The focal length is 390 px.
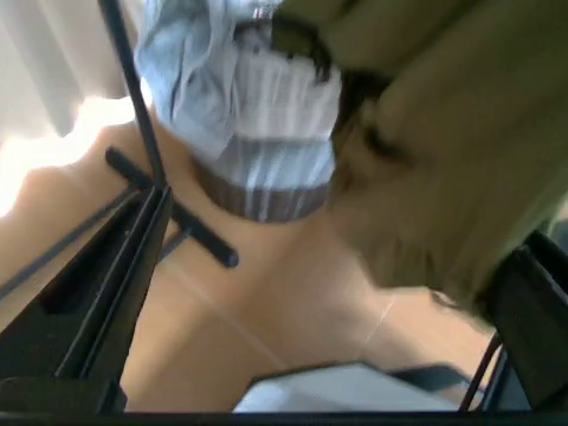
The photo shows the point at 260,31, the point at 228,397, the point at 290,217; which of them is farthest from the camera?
the point at 290,217

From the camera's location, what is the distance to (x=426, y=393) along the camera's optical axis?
1.664 ft

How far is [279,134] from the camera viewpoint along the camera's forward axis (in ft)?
1.922

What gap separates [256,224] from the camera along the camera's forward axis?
0.859 meters

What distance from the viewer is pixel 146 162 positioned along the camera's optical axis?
0.891 meters

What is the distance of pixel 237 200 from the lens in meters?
0.781

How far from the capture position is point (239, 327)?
75.3 centimetres

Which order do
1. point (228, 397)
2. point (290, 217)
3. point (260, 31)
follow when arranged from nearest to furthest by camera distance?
1. point (260, 31)
2. point (228, 397)
3. point (290, 217)

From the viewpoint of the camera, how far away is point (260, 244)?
839 millimetres

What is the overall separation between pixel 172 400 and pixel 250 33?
0.608m

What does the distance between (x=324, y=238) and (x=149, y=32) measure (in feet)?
1.868

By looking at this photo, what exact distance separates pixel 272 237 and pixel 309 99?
38.4cm

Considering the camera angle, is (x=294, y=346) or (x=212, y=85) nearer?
(x=212, y=85)

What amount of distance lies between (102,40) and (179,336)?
630 mm

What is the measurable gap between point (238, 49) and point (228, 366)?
545 mm

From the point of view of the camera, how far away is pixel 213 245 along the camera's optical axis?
805 millimetres

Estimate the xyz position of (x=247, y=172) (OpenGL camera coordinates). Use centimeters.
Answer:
(-6.3, 7.2, -67.5)

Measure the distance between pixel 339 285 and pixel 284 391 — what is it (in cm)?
36.8

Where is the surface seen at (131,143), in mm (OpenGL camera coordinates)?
(-360, 164, -914)

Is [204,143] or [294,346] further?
[294,346]

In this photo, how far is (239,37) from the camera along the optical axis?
45.0 centimetres

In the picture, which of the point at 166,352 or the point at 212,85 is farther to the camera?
the point at 166,352

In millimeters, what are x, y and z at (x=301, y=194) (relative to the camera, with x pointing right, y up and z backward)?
(33, 37, -766)
